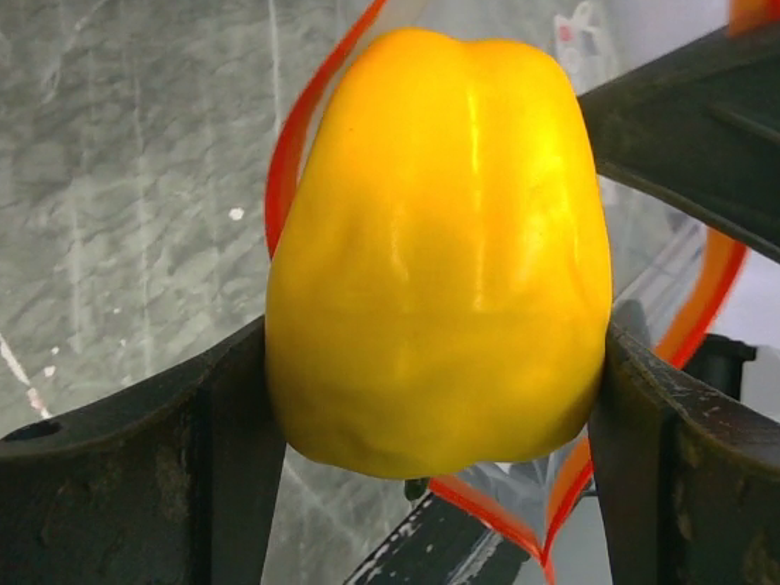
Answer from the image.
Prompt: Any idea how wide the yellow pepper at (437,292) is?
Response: 6.1 cm

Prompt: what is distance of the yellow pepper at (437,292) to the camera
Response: 10.4 cm

